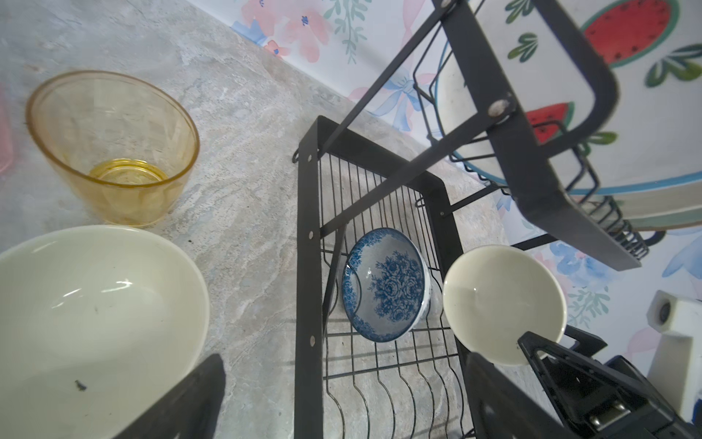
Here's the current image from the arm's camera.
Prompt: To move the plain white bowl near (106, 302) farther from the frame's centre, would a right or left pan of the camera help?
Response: right

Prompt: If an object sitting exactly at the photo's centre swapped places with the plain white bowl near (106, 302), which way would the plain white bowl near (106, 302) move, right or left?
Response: right

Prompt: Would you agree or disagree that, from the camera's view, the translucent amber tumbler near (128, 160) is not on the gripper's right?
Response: agree

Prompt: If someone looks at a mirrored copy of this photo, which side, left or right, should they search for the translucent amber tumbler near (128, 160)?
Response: right

